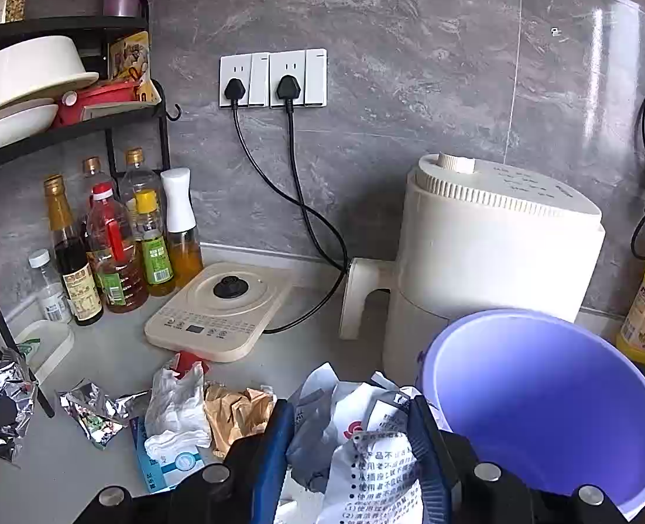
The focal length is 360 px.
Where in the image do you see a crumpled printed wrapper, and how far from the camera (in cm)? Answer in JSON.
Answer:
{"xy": [371, 457], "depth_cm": 9.0}

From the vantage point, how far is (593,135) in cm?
38.2

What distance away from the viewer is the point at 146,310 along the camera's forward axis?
0.561m

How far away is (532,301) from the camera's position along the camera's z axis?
27.9 centimetres

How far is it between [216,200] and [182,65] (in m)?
0.259

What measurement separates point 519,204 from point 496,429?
22.2 centimetres

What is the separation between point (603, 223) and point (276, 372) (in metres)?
0.527

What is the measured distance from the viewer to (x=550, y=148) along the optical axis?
41.7cm

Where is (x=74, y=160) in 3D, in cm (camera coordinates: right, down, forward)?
(-47.3, -21.1, 55.1)

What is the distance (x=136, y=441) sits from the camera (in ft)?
0.997

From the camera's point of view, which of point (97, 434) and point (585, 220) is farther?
point (97, 434)

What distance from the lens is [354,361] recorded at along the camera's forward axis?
0.457 meters

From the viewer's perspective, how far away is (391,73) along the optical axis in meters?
0.449

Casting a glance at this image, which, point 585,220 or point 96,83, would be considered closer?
point 585,220

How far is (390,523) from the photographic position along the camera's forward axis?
8.4 cm

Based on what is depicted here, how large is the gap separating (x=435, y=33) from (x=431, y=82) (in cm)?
7.5

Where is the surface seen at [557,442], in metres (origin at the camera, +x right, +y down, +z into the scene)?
(0.224, 0.165, 0.257)

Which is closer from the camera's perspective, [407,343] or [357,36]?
[407,343]

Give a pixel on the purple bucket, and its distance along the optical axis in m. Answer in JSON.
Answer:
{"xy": [571, 380], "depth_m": 0.251}
